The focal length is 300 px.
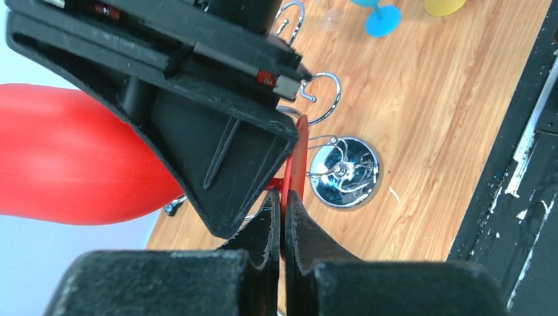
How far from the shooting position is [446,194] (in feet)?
1.560

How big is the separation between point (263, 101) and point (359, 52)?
0.578 metres

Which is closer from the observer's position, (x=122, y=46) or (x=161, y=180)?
(x=122, y=46)

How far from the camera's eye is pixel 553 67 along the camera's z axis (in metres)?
0.438

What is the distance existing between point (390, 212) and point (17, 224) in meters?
0.767

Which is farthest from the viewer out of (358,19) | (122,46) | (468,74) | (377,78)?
(358,19)

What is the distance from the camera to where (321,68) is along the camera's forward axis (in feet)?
2.225

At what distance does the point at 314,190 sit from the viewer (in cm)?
60.1

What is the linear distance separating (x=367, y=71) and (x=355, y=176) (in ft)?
0.741

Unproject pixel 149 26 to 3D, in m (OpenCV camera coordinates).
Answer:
(-0.043, -0.044, 0.100)

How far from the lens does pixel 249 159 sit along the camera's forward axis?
0.442 feet

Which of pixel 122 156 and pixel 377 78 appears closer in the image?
pixel 122 156

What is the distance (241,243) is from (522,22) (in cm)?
62.1

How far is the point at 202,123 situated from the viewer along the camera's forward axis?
124mm

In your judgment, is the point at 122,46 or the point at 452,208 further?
the point at 452,208

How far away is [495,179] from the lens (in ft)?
1.457

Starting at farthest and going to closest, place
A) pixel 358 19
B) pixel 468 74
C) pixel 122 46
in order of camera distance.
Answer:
1. pixel 358 19
2. pixel 468 74
3. pixel 122 46

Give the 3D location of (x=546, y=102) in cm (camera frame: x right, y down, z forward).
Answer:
(40.1, -8.4, 42.8)

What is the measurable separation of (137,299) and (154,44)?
9.0cm

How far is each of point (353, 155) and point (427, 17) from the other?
1.010 feet

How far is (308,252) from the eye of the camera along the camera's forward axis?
7.4cm

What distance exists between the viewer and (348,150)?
22.74 inches

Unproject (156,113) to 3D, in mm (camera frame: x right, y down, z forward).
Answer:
(-49, -18, 120)
